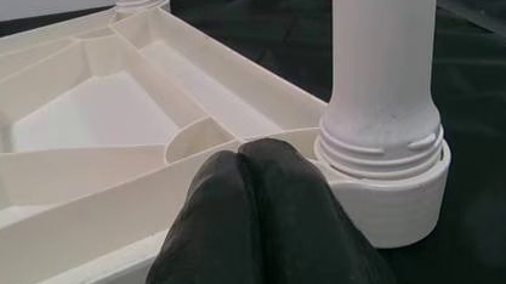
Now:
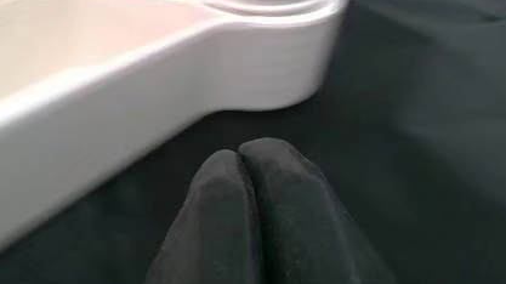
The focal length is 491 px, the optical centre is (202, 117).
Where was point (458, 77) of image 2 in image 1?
out of view
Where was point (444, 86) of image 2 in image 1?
out of view
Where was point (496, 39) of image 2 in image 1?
out of view
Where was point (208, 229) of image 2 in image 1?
on the gripper
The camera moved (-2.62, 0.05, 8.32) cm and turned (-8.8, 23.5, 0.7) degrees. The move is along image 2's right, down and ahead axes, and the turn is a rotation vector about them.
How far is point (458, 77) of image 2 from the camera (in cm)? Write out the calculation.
Same point in image 1: out of view, so can't triangulate
Depth by eye ≈ 18.0 cm
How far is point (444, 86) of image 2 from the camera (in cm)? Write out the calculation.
Same point in image 1: out of view, so can't triangulate
Depth by eye ≈ 17.4 cm
